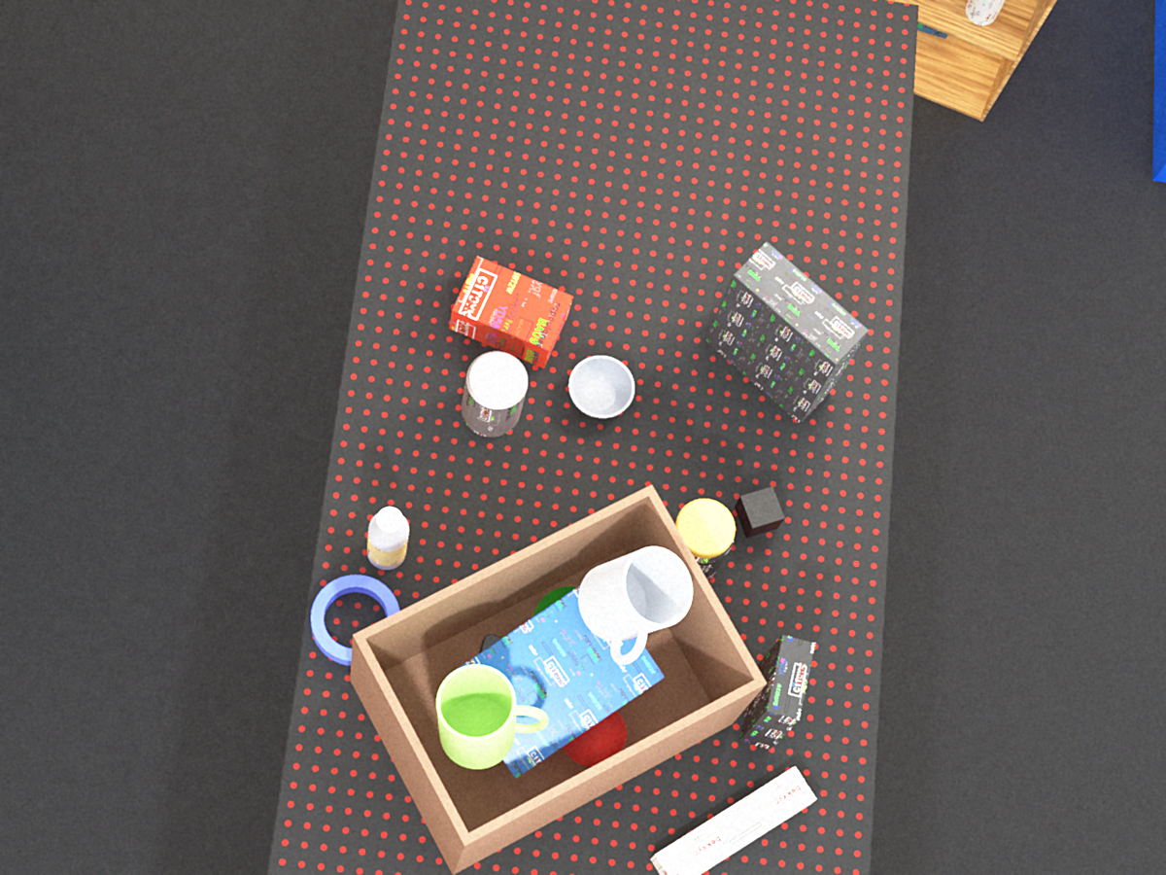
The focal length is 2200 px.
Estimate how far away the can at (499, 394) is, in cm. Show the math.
Physical size ≈ 7.1 cm
Edge pixels: (465, 389), (523, 399)
Apparent size = √((523 − 465)² + (399 − 389)²) = 59 px
Distance from the camera = focal length × physical size / apparent size = 2200 × 7.1 / 59 = 264.7 cm
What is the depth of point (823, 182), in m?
2.897
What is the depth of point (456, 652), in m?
2.629
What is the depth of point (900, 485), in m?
3.557
